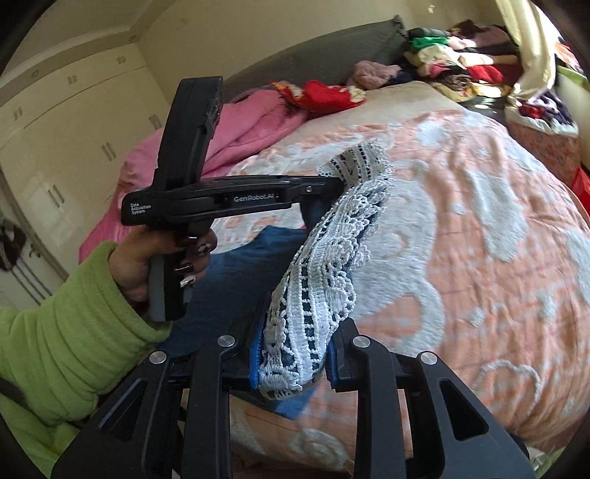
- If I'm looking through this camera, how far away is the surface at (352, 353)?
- Approximately 2.9 in
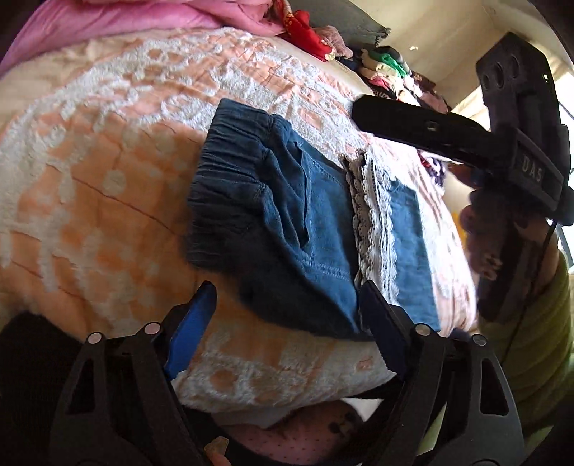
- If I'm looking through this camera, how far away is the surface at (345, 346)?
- Approximately 6.8 in
